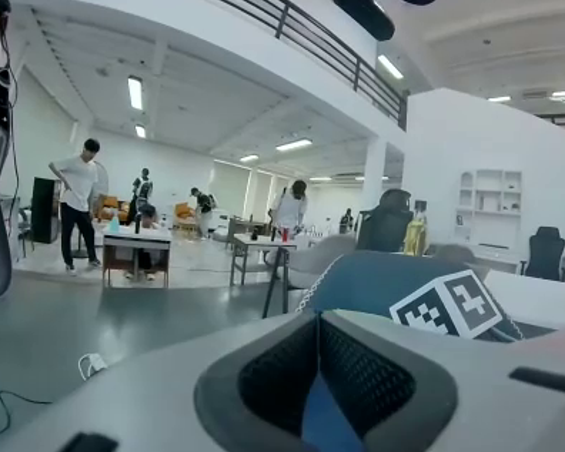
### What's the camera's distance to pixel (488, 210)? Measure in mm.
2286 mm

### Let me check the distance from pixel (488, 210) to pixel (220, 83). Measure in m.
4.408 m

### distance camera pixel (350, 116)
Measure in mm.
2701 mm

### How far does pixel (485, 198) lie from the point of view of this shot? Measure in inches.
91.3 in

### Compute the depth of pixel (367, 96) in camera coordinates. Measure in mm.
3191 mm

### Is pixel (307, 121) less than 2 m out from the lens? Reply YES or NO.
NO

